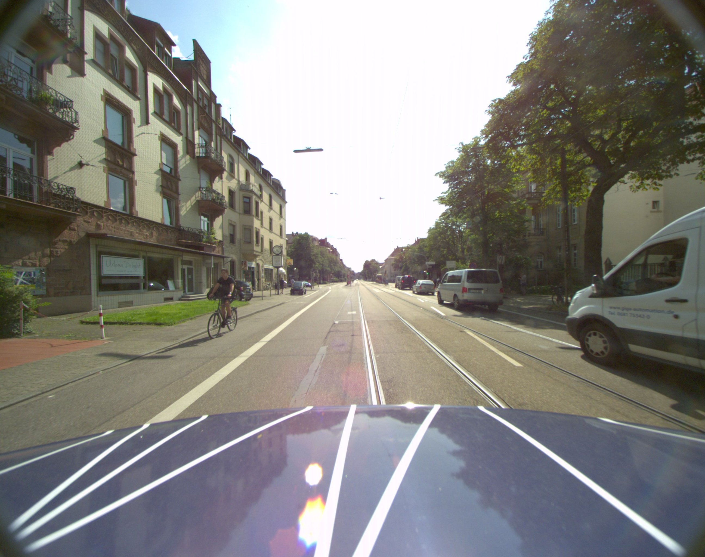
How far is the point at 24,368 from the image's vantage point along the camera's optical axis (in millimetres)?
4853

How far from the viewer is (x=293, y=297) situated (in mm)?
24153

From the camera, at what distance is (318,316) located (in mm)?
11260

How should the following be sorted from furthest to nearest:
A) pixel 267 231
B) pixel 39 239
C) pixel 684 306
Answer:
1. pixel 267 231
2. pixel 39 239
3. pixel 684 306

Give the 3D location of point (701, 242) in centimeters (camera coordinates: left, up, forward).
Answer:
(-412, 46, 293)

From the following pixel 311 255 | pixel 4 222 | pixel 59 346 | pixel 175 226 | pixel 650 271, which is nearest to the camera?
pixel 650 271

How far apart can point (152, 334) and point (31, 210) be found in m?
6.61

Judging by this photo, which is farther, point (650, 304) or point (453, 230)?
point (453, 230)

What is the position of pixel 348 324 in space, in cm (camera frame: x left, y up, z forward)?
(20, -160, 921)

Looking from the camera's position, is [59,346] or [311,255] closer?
[59,346]

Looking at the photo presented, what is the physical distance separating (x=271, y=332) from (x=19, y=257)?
9.87m

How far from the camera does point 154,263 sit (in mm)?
19877

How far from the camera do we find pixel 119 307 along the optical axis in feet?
42.1

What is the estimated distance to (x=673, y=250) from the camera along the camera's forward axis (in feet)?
10.5

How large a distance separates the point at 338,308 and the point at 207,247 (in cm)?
1220

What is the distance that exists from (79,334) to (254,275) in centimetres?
2266

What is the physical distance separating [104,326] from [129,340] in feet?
8.24

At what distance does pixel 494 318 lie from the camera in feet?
32.5

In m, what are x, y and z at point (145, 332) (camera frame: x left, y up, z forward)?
(6.71, -1.66, 7.98)

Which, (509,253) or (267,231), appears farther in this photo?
(267,231)

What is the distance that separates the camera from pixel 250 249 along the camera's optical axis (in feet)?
88.3

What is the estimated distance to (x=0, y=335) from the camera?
6.48 m

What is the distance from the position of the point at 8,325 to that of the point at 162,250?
1005 cm
